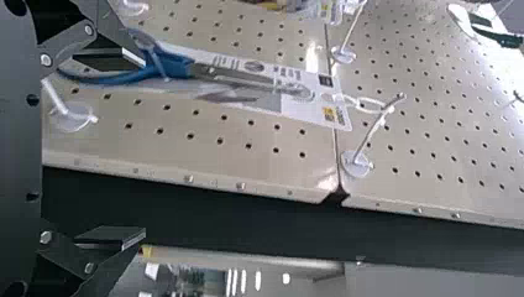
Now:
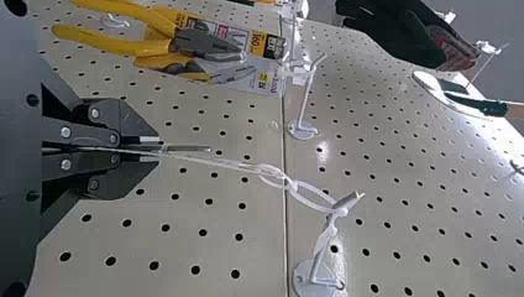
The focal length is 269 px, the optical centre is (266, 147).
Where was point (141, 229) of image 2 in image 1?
[234, 123]
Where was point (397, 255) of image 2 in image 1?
[412, 152]
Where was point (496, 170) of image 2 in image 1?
[500, 96]
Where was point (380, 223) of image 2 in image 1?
[401, 130]
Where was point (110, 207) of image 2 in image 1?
[210, 106]
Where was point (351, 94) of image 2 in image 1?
[386, 24]
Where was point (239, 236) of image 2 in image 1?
[301, 132]
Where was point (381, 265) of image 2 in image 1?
[400, 157]
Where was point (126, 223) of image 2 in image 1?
[222, 118]
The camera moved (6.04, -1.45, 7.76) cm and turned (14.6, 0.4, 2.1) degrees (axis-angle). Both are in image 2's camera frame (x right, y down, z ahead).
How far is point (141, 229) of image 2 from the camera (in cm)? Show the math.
Match in image 1: (234, 123)
Lens distortion: small
Without the rotation = (234, 123) rotated by (-14.6, -0.4, -2.1) degrees = (232, 193)
Disparity in x = 232 - 141 = 91 px
Pixels from centre = 232 - 266 = -34 px
Depth = (focal length * move right - pixels from centre * move ahead) / disparity = (269 * 6.04 - (-34) * 7.76) / 91 = (1624.76 - (-263.84)) / 91 = 1888.6 / 91 = 20.8 cm
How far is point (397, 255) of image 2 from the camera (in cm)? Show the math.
Match in image 1: (412, 152)
Lens distortion: small
Without the rotation = (412, 152) rotated by (-14.6, -0.4, -2.1) degrees = (416, 217)
Disparity in y = 217 - 255 = -38 px
Pixels from centre = 217 - 147 = 70 px
Depth = (focal length * move down - pixels from centre * move ahead) / disparity = (269 * (-1.45) - 70 * 7.76) / (-38) = (-390.05 - 543.2) / (-38) = -933.25 / (-38) = 24.6 cm
